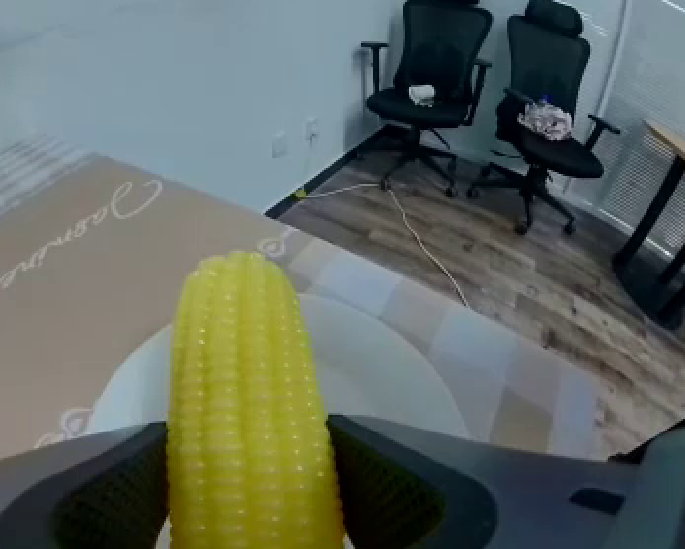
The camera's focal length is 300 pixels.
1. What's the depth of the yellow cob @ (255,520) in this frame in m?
0.06 metres
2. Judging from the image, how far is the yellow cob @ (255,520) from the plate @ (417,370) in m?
0.10 metres
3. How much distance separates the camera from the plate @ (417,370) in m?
0.14 metres
